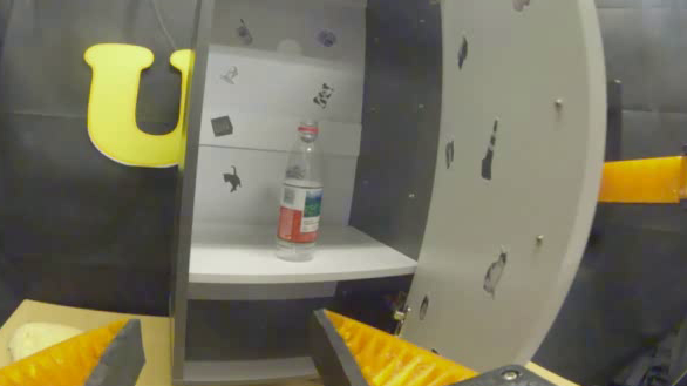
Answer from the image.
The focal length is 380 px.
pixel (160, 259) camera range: 32 inches
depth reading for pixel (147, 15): 28 inches
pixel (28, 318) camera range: 25 inches
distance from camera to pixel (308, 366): 22 inches
